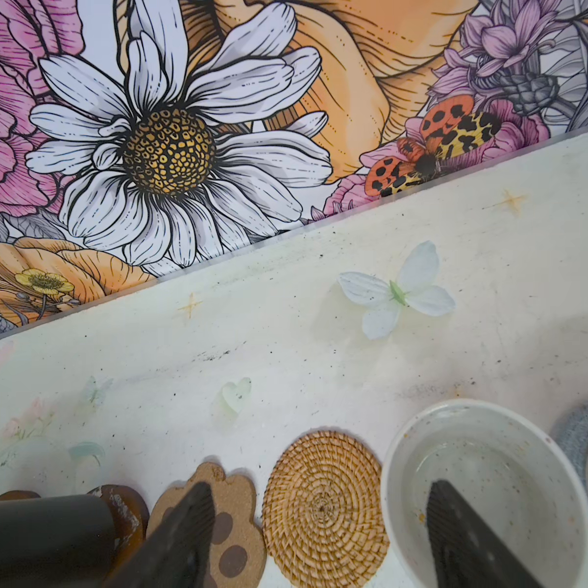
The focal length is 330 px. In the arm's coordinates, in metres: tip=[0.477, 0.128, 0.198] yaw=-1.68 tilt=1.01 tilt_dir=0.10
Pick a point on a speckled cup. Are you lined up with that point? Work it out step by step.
Speckled cup: at (495, 458)
Spot straight below the gripper: (396, 504)
Error right in the image ≈ 0.073 m
Error up in the image ≈ 0.024 m
Image right, in the arm's axes = (cos(yaw), sin(yaw)) = (cos(-1.68), sin(-1.68)) = (-0.109, -0.994)
Image up, in the arm's axes = (-sin(yaw), cos(yaw)) = (0.994, -0.109)
Move = error right * image right + error up * image up = 0.073 * (-0.109, -0.994) + 0.024 * (0.994, -0.109) = (0.016, -0.075) m
Goal = tip + move = (0.477, 0.128) + (0.016, -0.075) = (0.493, 0.053) m
Distance to move = sqrt(0.016^2 + (-0.075)^2) = 0.077 m
Lined up (within 0.02 m)? 0.077 >= 0.02, so no
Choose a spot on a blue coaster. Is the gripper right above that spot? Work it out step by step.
Blue coaster: at (582, 432)
Spot straight below the gripper: (396, 504)
Error right in the image ≈ 0.134 m
Error up in the image ≈ 0.039 m
Image right, in the arm's axes = (cos(yaw), sin(yaw)) = (cos(-1.68), sin(-1.68)) = (-0.109, -0.994)
Image up, in the arm's axes = (-sin(yaw), cos(yaw)) = (0.994, -0.109)
Move = error right * image right + error up * image up = 0.134 * (-0.109, -0.994) + 0.039 * (0.994, -0.109) = (0.024, -0.137) m
Goal = tip + move = (0.477, 0.128) + (0.024, -0.137) = (0.501, -0.009) m
Distance to move = sqrt(0.024^2 + (-0.137)^2) = 0.139 m
Lined up (within 0.02 m)? 0.139 >= 0.02, so no
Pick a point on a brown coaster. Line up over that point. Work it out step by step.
Brown coaster: at (121, 513)
Spot straight below the gripper: (396, 504)
Error right in the image ≈ -0.250 m
Error up in the image ≈ -0.004 m
Image right, in the arm's axes = (cos(yaw), sin(yaw)) = (cos(-1.68), sin(-1.68)) = (-0.109, -0.994)
Image up, in the arm's axes = (-sin(yaw), cos(yaw)) = (0.994, -0.109)
Move = error right * image right + error up * image up = -0.250 * (-0.109, -0.994) + (-0.004) * (0.994, -0.109) = (0.023, 0.249) m
Goal = tip + move = (0.477, 0.128) + (0.023, 0.249) = (0.500, 0.377) m
Distance to move = sqrt(0.023^2 + 0.249^2) = 0.250 m
Lined up before moving (within 0.02 m)? 0.250 >= 0.02, so no
